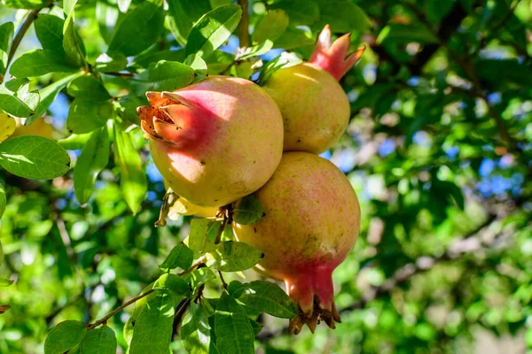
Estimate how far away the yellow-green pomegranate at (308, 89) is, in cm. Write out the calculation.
Edges: (325, 25), (325, 151)
Real span ≈ 7.0 cm
Span in pixels = 151 − 25 = 126 px
Focal length ≈ 1060 px
Distance = focal length × real span ÷ span in pixels = 1060 × 7.0 ÷ 126 = 58.9 cm
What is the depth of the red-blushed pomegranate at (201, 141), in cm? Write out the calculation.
Edges: (140, 127), (283, 127)
Real span ≈ 7.1 cm
Span in pixels = 283 − 140 = 143 px
Distance = focal length × real span ÷ span in pixels = 1060 × 7.1 ÷ 143 = 52.6 cm
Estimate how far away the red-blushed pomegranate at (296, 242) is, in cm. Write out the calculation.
Edges: (296, 152), (296, 334)
Real span ≈ 9.6 cm
Span in pixels = 334 − 152 = 182 px
Distance = focal length × real span ÷ span in pixels = 1060 × 9.6 ÷ 182 = 55.9 cm
